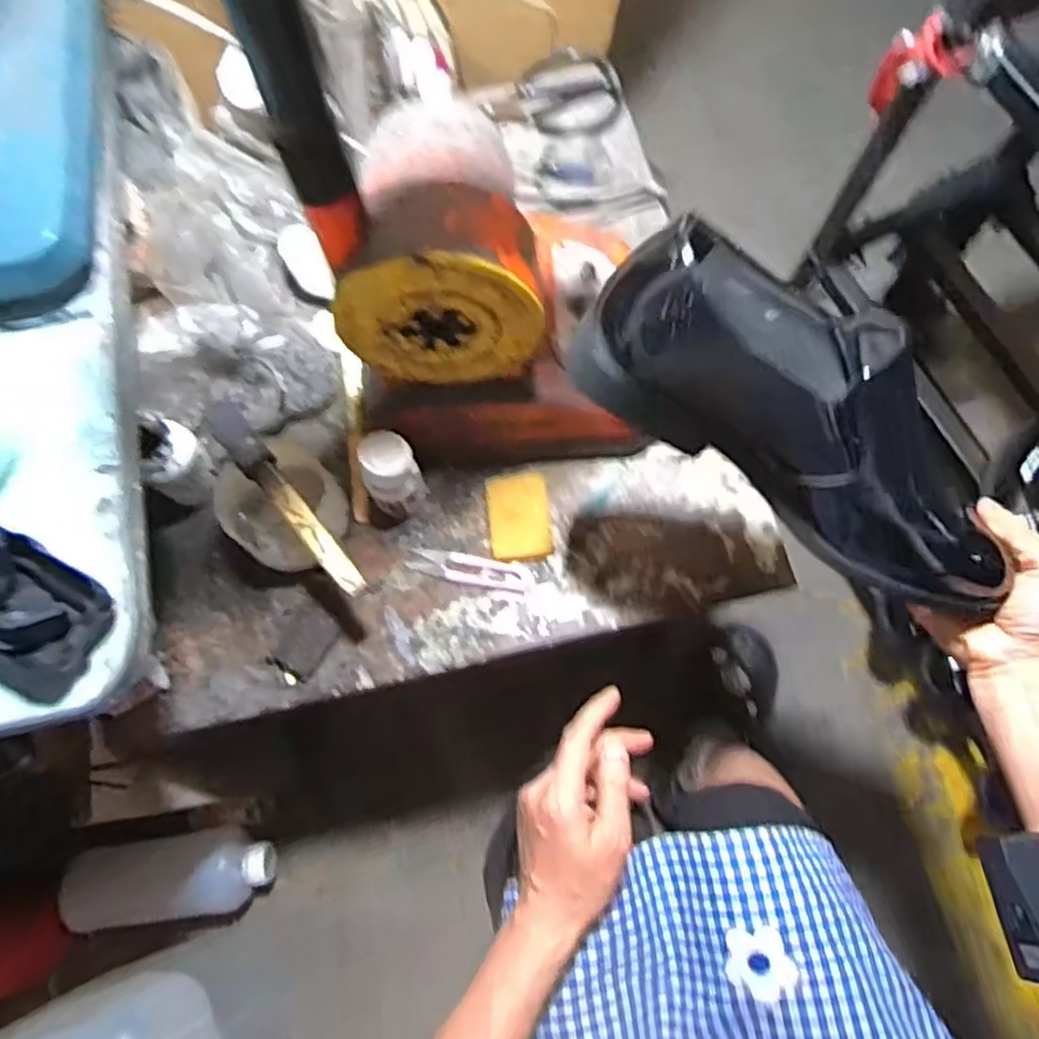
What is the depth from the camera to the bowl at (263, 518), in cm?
54.0
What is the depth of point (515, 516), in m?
0.56
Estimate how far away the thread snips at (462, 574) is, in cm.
56.1
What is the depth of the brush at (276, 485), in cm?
50.2
